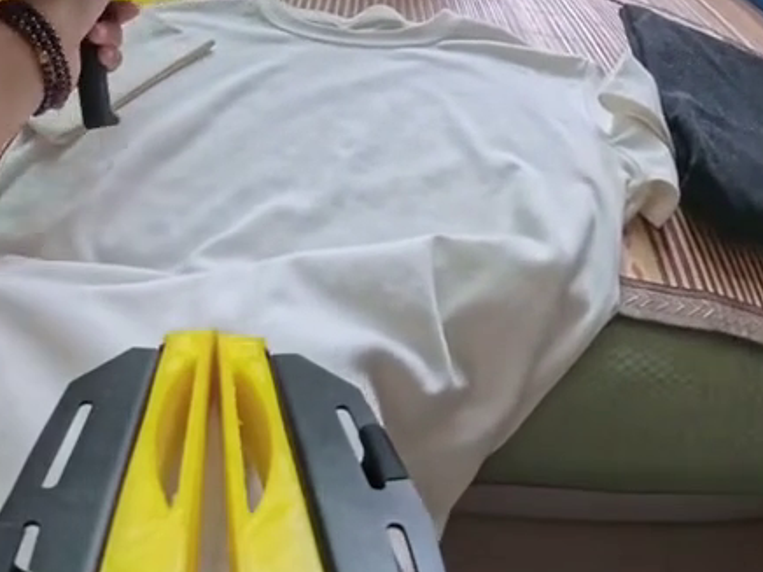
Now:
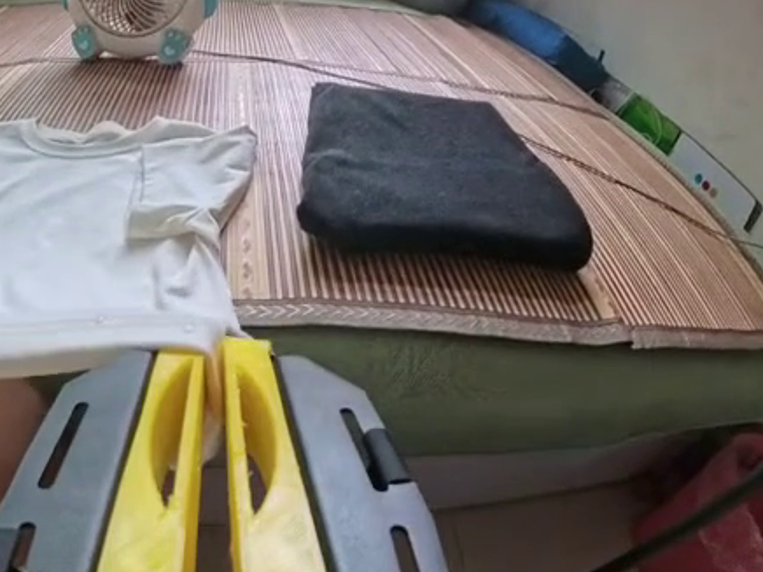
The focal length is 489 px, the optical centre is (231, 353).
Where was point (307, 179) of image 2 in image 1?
[678, 125]
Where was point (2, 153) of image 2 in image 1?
[240, 31]
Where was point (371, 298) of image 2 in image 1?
[757, 302]
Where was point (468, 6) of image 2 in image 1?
out of view
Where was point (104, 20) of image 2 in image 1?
out of view
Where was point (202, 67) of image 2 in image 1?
out of view
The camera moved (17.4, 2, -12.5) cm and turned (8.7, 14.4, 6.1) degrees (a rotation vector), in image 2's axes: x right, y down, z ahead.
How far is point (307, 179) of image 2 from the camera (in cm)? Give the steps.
Match in image 1: (678, 125)
Lens distortion: too large to triangulate
Depth by eye ≈ 47.6 cm
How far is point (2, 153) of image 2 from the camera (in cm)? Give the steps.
Match in image 1: (240, 31)
Lens distortion: too large to triangulate
Depth by eye ≈ 59.0 cm
